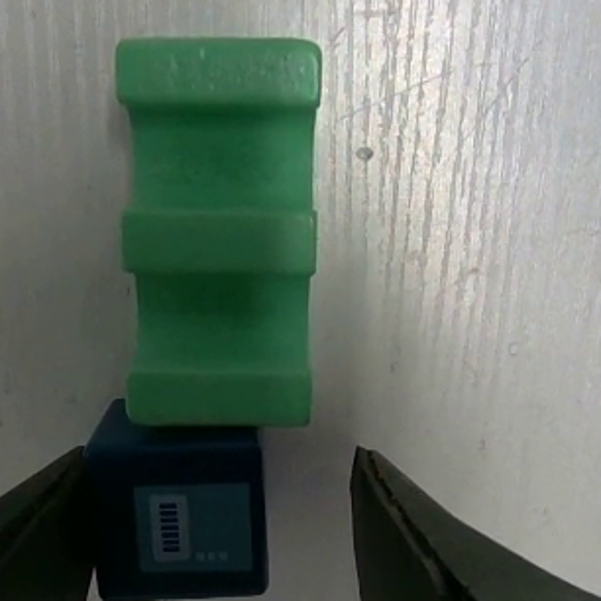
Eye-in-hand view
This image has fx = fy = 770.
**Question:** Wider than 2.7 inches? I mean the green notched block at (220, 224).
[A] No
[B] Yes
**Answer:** [A]

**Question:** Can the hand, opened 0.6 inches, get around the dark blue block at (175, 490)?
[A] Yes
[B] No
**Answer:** [B]

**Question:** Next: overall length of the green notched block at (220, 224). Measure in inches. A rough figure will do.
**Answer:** 2 inches.

